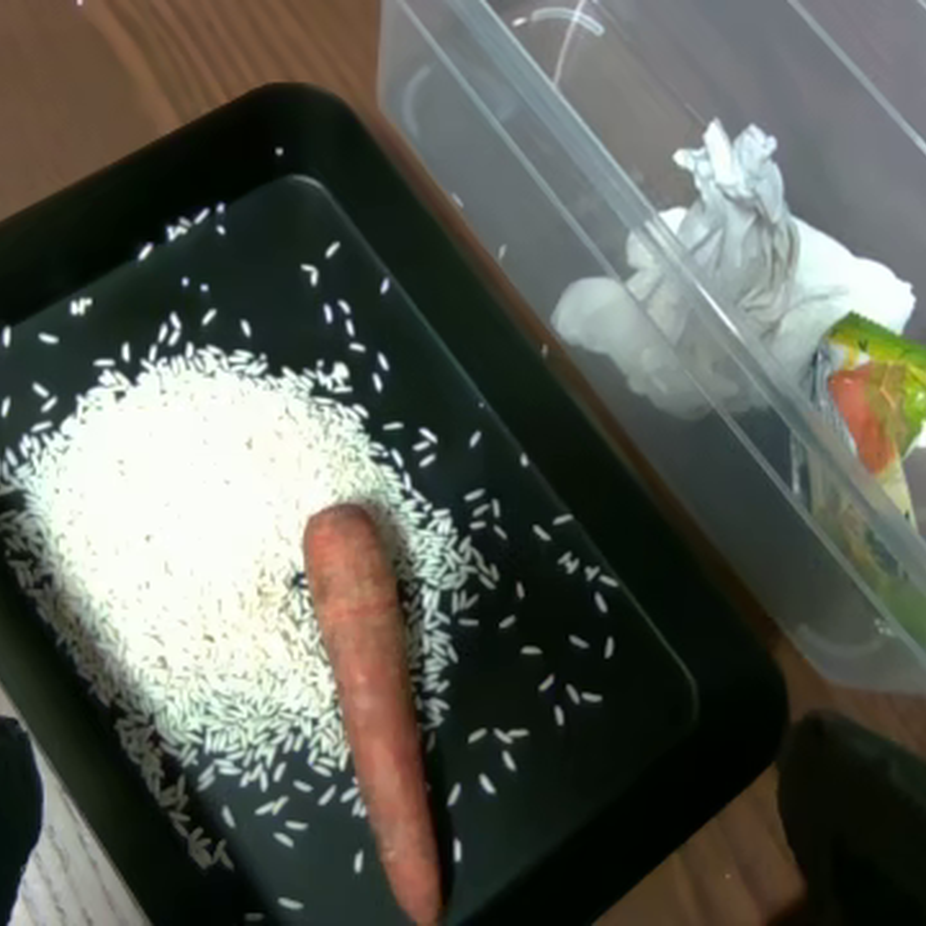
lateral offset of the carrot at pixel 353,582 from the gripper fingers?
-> Left 15 mm.
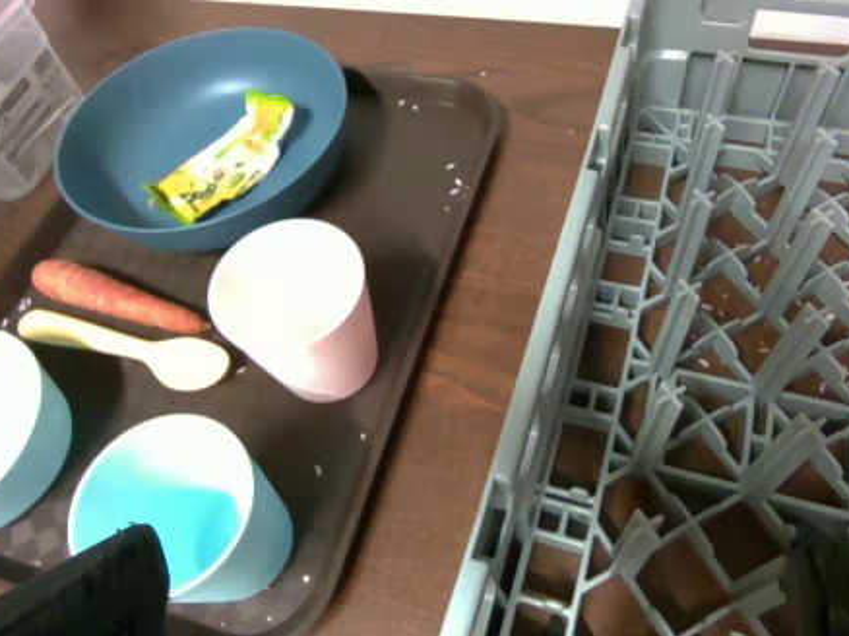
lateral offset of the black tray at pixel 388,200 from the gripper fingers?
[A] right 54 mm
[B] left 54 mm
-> B
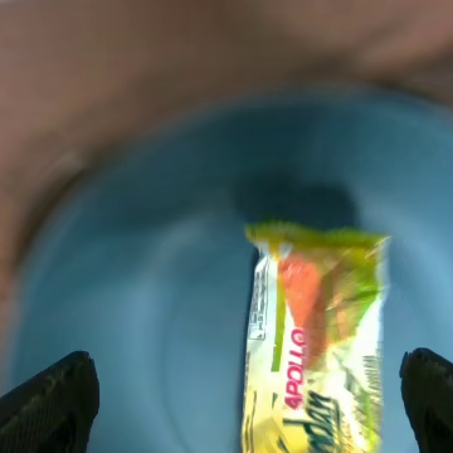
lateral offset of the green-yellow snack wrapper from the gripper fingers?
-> Right 20 mm.
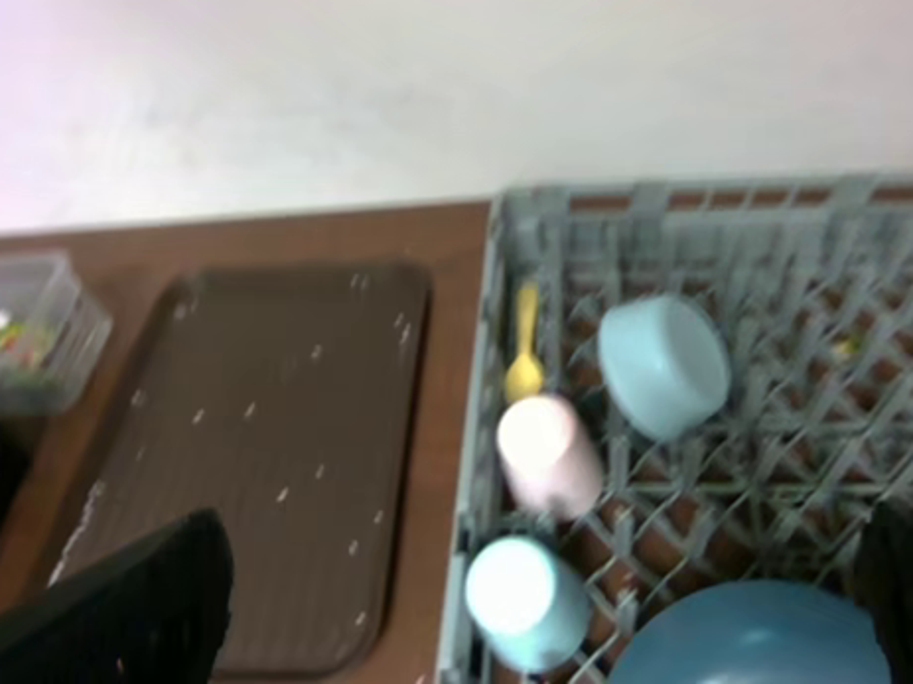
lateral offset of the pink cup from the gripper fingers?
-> Right 12 mm.
